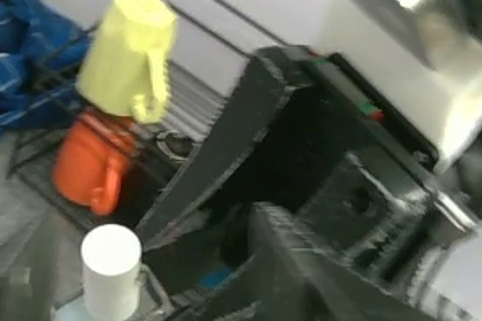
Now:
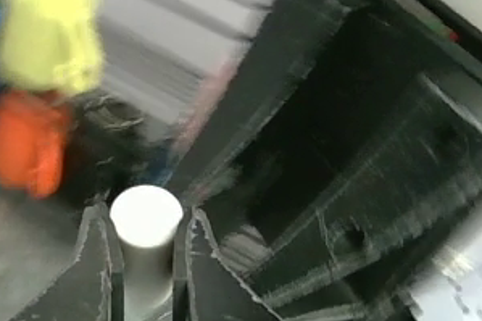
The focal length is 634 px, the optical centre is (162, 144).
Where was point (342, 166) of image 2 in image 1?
moved
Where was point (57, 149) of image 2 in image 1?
[115, 173]
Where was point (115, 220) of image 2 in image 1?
moved
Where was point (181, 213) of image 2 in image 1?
moved
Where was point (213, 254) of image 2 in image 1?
on the gripper
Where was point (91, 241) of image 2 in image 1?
on the gripper
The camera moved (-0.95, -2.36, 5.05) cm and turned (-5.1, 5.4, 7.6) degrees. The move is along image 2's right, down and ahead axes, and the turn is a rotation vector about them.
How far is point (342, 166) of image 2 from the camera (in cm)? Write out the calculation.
In image 1: it moved, so can't triangulate
Depth ≈ 17.4 cm
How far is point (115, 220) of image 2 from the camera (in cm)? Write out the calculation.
In image 1: it moved, so can't triangulate
Depth ≈ 13.2 cm
